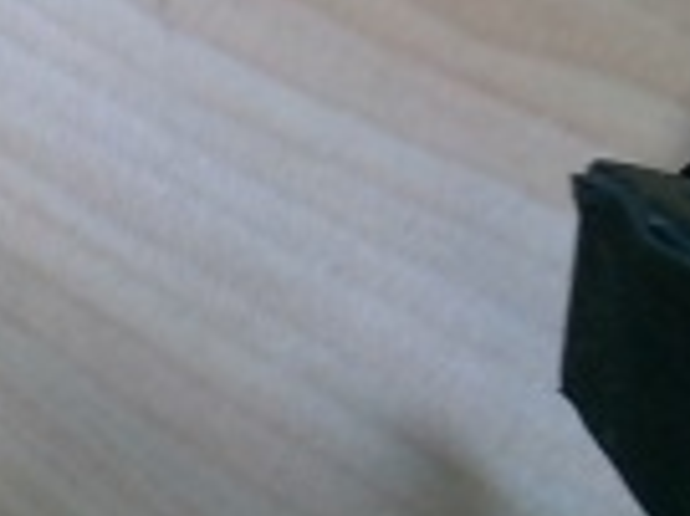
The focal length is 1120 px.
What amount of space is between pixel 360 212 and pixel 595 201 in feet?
0.15

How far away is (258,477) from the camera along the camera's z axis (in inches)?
4.81

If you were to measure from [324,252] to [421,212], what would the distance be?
0.01 m

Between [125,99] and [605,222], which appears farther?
[125,99]

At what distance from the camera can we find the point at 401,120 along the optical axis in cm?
14.4

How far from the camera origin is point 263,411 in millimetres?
125

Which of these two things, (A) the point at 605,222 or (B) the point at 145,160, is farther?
(B) the point at 145,160

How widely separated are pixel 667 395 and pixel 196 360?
55mm

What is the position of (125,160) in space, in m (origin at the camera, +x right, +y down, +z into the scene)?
(-0.027, -0.012, 0.135)

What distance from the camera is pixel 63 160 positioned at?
5.28 inches

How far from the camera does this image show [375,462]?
0.410 ft

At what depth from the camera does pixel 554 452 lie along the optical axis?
0.13 meters

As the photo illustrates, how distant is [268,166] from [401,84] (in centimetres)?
2.2

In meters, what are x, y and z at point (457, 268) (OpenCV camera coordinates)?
(0.013, 0.001, 0.136)

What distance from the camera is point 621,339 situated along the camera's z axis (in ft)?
0.31

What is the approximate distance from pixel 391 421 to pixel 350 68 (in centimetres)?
4.7

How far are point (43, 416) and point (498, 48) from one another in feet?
0.25

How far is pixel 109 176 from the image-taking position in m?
0.13

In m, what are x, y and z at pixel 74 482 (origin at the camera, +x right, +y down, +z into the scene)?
(-0.029, 0.024, 0.118)

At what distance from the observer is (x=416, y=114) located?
0.14 m
